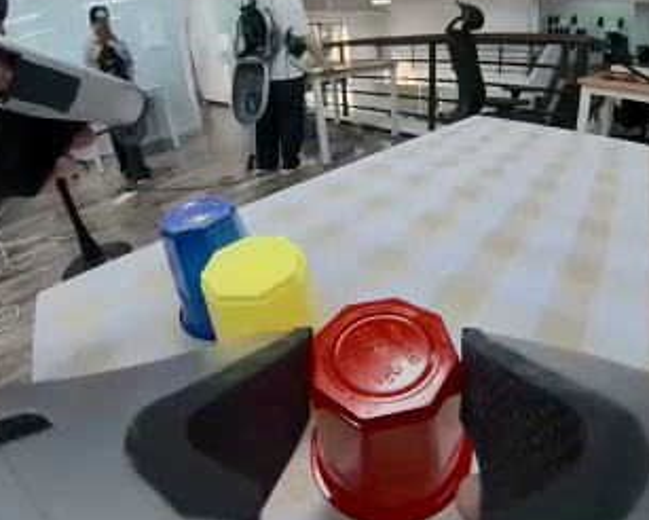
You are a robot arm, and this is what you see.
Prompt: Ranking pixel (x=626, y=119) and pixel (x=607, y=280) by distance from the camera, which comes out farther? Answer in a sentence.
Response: That would be pixel (x=626, y=119).

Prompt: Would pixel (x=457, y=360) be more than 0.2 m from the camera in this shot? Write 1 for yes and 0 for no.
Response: 0

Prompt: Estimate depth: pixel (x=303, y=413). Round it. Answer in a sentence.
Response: It's 0.10 m away.

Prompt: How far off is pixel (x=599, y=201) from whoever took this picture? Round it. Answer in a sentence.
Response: I'd say 0.27 m.

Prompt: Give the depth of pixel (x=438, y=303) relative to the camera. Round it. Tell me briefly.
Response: Roughly 0.21 m.

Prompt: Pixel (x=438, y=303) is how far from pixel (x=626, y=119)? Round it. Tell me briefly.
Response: Roughly 3.10 m in a straight line.

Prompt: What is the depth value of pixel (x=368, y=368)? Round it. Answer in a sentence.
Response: It's 0.10 m away.

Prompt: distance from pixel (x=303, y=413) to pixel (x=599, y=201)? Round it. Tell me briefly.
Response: Roughly 0.36 m.

